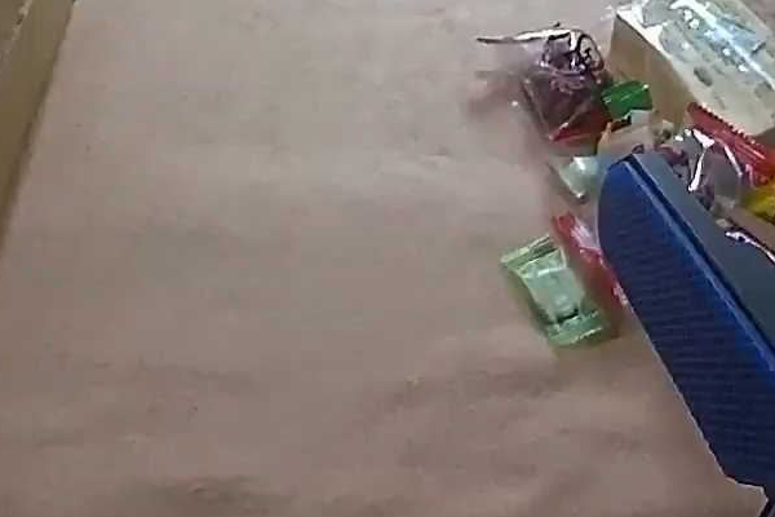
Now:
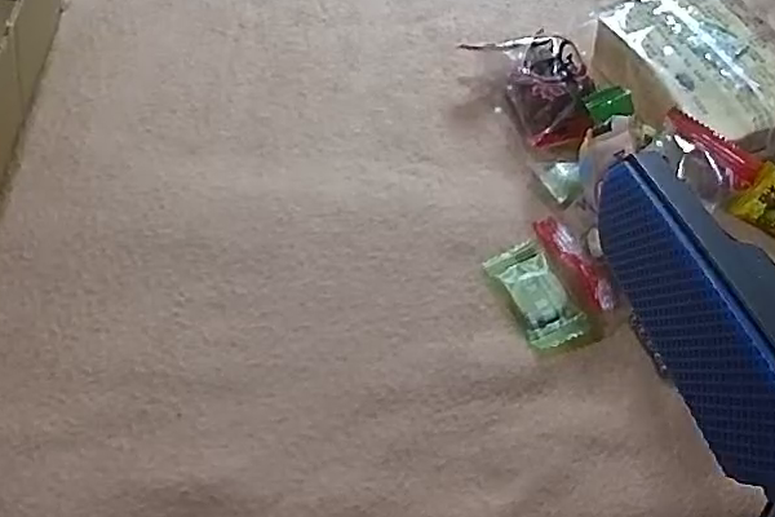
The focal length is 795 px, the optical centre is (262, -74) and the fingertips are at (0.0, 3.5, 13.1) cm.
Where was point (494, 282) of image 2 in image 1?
[513, 277]
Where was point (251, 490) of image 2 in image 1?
[265, 487]
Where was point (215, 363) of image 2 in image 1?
[228, 357]
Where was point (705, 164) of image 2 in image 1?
[725, 160]
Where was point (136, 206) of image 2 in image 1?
[148, 196]
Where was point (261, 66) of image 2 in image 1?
[276, 56]
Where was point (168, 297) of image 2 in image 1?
[180, 290]
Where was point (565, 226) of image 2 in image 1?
[583, 222]
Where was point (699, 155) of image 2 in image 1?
[719, 151]
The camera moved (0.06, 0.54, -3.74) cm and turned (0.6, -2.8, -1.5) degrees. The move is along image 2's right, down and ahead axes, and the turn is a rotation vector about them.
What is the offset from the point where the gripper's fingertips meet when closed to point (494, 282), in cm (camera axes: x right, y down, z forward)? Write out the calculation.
Match in image 1: (513, 277)
Lens distortion: too large to triangulate
Estimated depth: about 27.2 cm
Right of the camera: about 8.8 cm
Down from the camera: about 13.5 cm
Offset = (right, down, depth) - fingertips = (8.8, 13.5, 27.2) - (0.0, 3.5, 13.1) = (8.8, 10.0, 14.1) cm
Is that point where the fingertips would close? no
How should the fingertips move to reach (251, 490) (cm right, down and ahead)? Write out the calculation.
Match in image 1: (265, 487)
Lens distortion: too large to triangulate
Estimated depth: about 20.5 cm
Right of the camera: about -0.4 cm
Down from the camera: about 17.8 cm
Offset = (right, down, depth) - fingertips = (-0.4, 17.8, 20.5) - (0.0, 3.5, 13.1) = (-0.4, 14.3, 7.4) cm
Is that point where the fingertips would close? no
